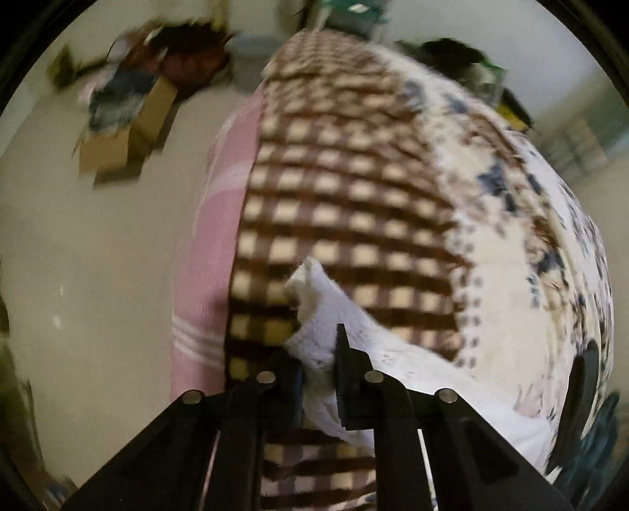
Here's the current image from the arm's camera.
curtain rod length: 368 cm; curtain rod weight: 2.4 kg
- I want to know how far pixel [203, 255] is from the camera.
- about 136 millimeters
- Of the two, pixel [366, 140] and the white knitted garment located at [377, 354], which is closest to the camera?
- the white knitted garment located at [377, 354]
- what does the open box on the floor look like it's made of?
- brown cardboard
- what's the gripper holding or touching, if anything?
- it has a piece of white knitted fabric between its jaws.
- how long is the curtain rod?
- the curtain rod is 368 cm long.
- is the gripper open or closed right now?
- the gripper is partly open, with a gap between its jaws.
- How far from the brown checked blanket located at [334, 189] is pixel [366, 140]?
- about 75 millimeters
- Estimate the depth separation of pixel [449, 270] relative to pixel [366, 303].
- about 28 millimeters
